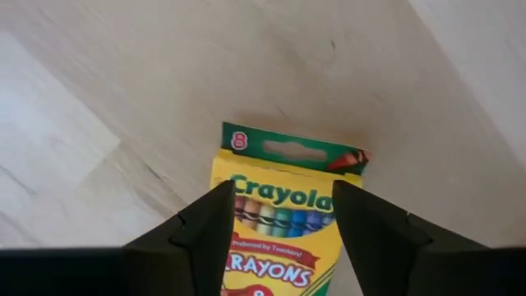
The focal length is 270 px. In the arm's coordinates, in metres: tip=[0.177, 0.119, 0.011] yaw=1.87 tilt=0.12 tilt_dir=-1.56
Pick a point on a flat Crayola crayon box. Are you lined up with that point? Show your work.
Flat Crayola crayon box: at (275, 218)
Where the gripper would land: (288, 179)
Offset right in the picture ≈ -0.005 m
Offset up in the picture ≈ -0.019 m
Picture right, in the arm's axes = (cos(yaw), sin(yaw)) = (cos(1.87), sin(1.87)) = (-0.295, 0.956)
Picture up, in the arm's axes = (-sin(yaw), cos(yaw)) = (-0.956, -0.295)
Move = offset right * picture right + offset up * picture up = -0.005 * (-0.295, 0.956) + (-0.019) * (-0.956, -0.295) = (0.020, 0.001) m
Target = tip + move = (0.177, 0.119) + (0.020, 0.001) = (0.197, 0.120) m
Distance to move = sqrt(0.020^2 + 0.001^2) = 0.02002 m
Lined up (within 0.02 m)? 0.02002 >= 0.02, so no
